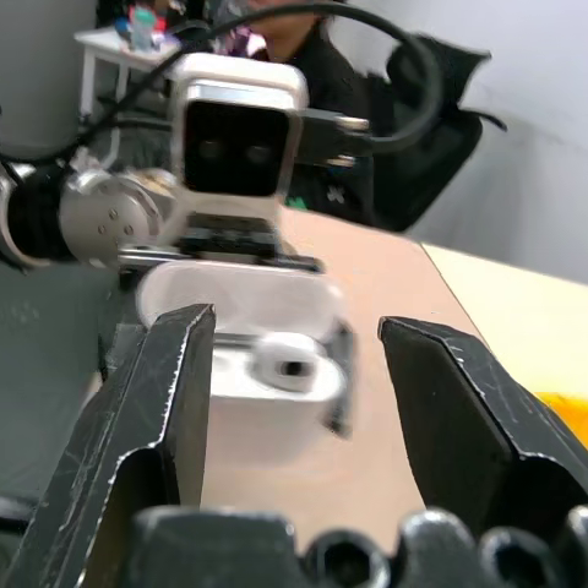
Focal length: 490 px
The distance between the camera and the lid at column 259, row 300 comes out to 13.2 centimetres.
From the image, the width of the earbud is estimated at 1.6 centimetres.
